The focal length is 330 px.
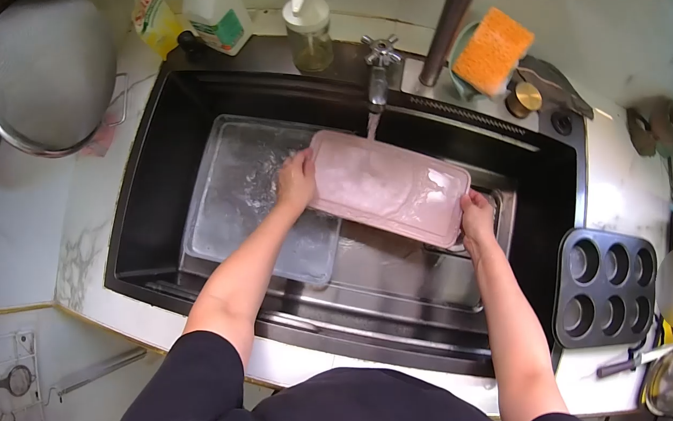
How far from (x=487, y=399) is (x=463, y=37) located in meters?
0.49

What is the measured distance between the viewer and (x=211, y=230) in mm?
642

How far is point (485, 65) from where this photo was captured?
0.38m

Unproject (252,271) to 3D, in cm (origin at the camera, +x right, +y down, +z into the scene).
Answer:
(-10.2, 7.3, 38.8)

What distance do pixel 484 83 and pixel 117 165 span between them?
0.58m

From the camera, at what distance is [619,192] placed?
1.433ft

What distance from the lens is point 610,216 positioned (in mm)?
431

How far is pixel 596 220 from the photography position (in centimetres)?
42.8

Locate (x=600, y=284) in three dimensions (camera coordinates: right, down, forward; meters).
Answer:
(0.412, 0.099, 0.381)

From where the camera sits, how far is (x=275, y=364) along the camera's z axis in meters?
0.40

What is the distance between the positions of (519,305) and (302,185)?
37.9 centimetres

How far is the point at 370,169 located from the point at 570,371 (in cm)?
50.3

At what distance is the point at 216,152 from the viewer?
0.67m

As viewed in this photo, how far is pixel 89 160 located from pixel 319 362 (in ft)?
1.75

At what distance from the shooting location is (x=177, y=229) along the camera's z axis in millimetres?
657

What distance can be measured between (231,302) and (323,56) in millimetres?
379

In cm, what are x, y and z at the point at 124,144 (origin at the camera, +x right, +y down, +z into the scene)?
(-36.1, -12.5, 47.6)

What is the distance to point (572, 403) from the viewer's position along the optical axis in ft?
1.28

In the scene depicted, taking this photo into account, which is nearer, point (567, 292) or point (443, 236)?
point (567, 292)
